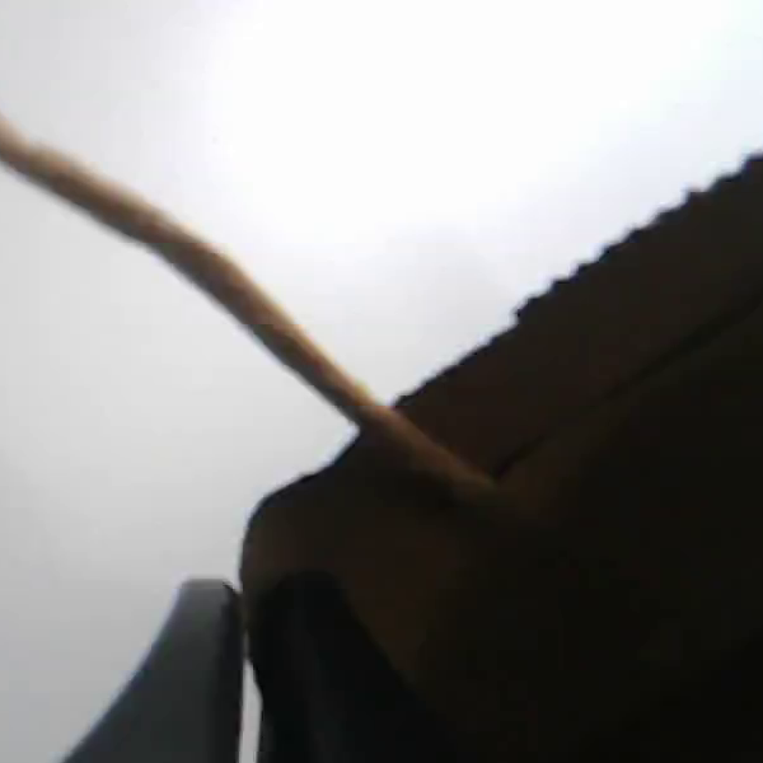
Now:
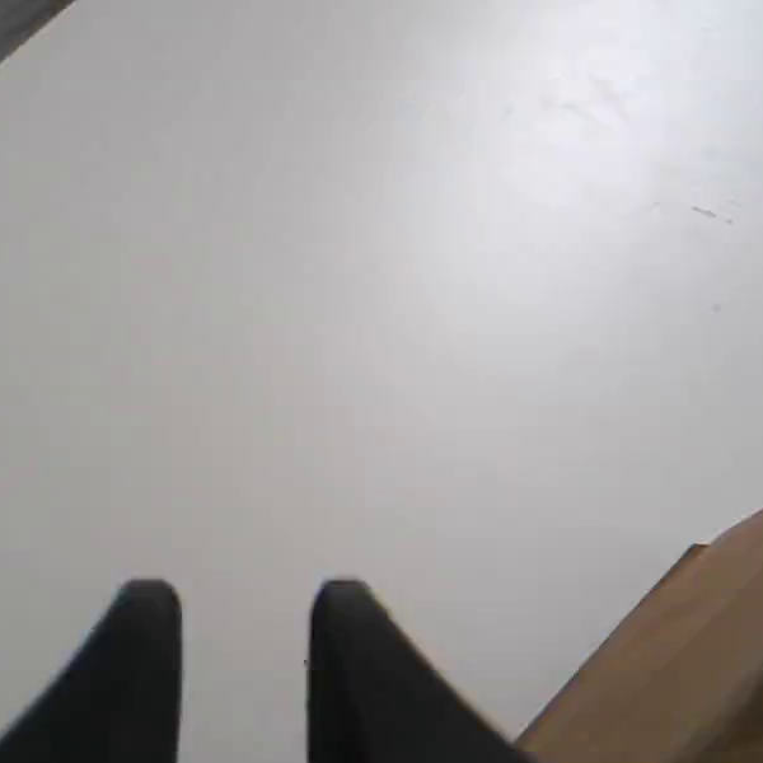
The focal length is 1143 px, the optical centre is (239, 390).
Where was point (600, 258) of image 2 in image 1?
[739, 128]
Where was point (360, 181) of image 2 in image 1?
out of view
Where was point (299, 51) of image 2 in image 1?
out of view
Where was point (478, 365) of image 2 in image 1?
[598, 207]
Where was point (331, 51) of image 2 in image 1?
out of view
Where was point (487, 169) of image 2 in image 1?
out of view
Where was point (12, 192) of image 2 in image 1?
out of view
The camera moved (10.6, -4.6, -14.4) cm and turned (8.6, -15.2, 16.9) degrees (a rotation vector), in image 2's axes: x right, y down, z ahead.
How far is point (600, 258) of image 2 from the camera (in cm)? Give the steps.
In image 1: (739, 128)
Lens distortion: small
Without the rotation = (739, 128) rotated by (-8.6, 15.2, -16.9) degrees = (1034, 78)
Shift in x = 1034 - 600 = 434 px
Pixels from centre = 1034 - 239 = 795 px
Depth = (focal length * move right - pixels from centre * move ahead) / shift = (1143 * 10.6 - 795 * (-14.4)) / 434 = (12115.8 - (-11448)) / 434 = 23563.8 / 434 = 54.3 cm
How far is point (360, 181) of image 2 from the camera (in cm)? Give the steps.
In image 1: out of view, so can't triangulate
Estimated depth ≈ 55.7 cm
